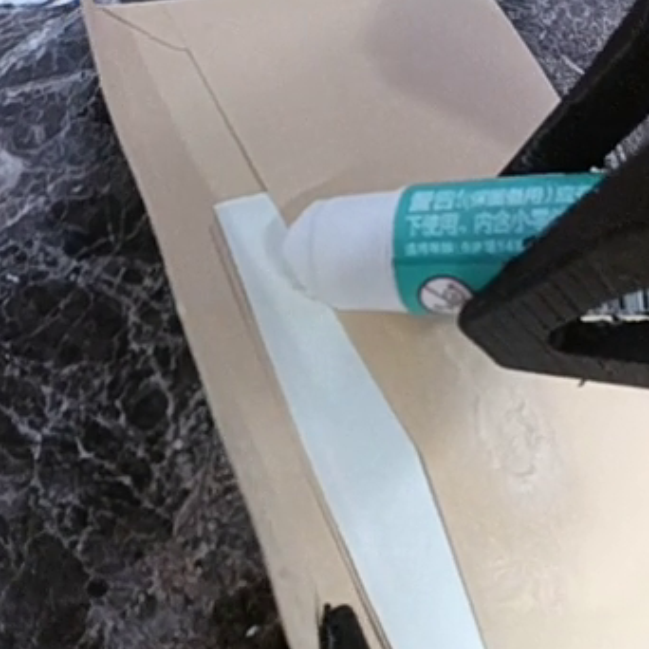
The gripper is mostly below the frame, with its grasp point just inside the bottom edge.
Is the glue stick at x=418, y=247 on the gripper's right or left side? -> Right!
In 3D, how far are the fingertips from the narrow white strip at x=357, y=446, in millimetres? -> The gap is 36 mm.
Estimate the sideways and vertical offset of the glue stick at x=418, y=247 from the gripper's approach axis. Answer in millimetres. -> It's 15 mm to the right and 51 mm up.
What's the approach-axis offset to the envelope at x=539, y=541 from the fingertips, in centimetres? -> 2.6 cm from the fingertips.
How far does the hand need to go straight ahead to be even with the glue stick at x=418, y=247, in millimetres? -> Approx. 33 mm.
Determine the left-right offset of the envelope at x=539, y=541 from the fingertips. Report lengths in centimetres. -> Best guess: 4.4 cm to the right.
